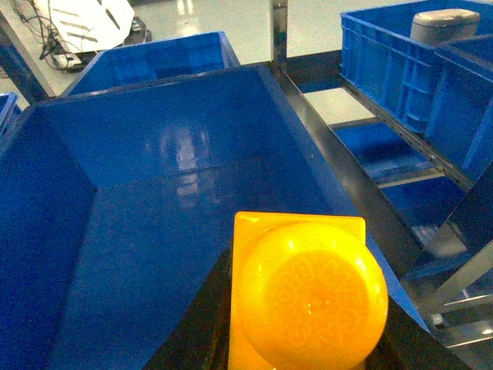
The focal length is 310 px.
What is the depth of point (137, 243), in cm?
45.9
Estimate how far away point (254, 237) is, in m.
0.08
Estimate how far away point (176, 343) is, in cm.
6.4
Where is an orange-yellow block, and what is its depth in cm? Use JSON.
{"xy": [308, 297], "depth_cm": 6.1}
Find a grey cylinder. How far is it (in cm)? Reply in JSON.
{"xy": [446, 23], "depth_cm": 68.6}
